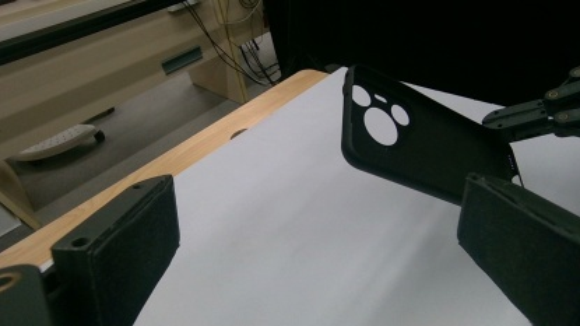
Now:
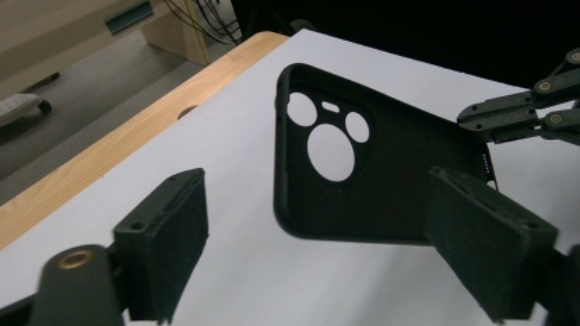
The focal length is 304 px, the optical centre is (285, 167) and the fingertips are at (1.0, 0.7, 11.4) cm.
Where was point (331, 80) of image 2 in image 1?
[383, 79]
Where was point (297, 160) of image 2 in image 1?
[357, 122]
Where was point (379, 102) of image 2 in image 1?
[417, 100]
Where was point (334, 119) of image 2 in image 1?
[383, 106]
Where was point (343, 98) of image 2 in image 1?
[390, 94]
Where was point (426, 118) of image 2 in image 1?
[455, 116]
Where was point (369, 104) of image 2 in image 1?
[409, 100]
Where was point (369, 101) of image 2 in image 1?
[409, 98]
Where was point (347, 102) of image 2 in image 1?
[392, 97]
